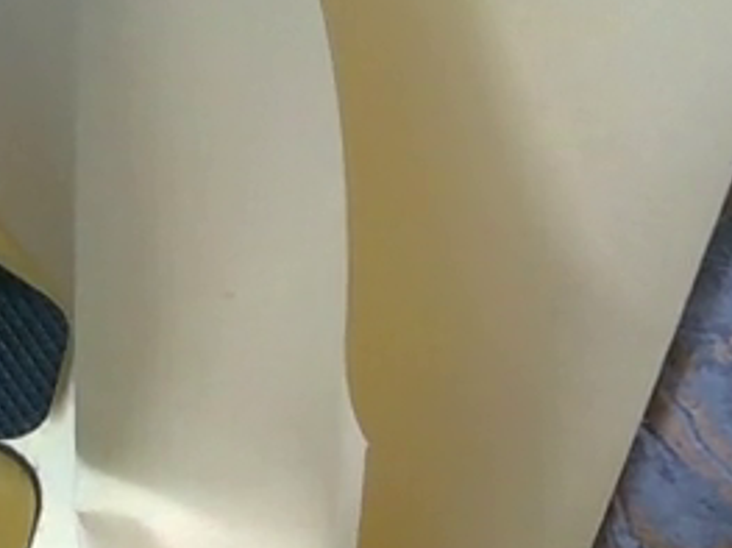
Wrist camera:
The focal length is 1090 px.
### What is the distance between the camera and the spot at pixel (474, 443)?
3.4 inches

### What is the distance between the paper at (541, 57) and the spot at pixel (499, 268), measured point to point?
0.6 inches

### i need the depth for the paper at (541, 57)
3.3 inches

